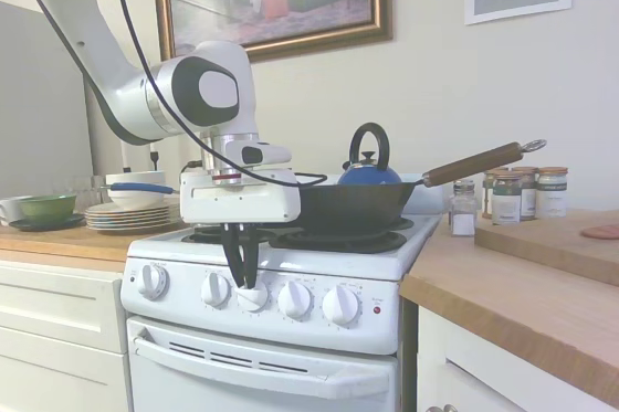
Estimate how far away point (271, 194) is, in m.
0.593
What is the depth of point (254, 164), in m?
0.585
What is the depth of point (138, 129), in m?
0.573
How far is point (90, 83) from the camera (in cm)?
57.1
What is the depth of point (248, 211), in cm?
61.8
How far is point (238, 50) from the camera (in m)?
0.607
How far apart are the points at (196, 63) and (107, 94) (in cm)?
13.3
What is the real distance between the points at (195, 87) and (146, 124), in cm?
8.9
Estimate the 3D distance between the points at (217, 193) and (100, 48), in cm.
24.6
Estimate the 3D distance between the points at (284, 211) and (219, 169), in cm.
10.9
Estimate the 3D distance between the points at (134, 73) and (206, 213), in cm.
22.0
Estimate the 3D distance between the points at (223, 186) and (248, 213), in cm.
5.8
